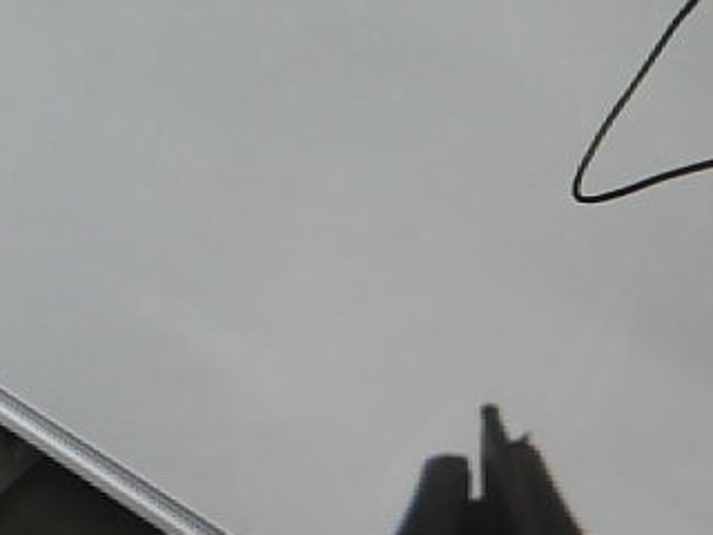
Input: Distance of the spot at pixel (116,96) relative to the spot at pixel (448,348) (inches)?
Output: Roughly 7.6 in.
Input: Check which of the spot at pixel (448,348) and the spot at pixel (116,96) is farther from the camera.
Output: The spot at pixel (116,96).
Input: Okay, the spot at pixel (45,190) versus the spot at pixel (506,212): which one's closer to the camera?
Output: The spot at pixel (506,212).
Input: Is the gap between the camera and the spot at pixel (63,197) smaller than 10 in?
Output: No.
